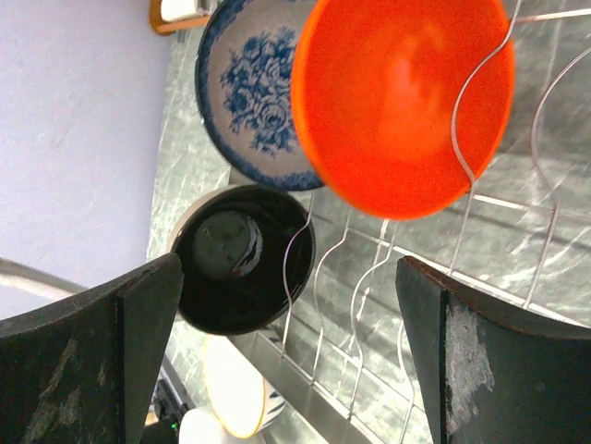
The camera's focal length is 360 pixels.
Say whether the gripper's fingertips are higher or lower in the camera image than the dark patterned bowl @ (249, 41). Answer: Lower.
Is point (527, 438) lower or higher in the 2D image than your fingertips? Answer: Lower.
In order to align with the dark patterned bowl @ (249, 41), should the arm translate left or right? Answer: Left.
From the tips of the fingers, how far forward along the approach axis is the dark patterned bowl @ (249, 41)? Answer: 0.139 m.
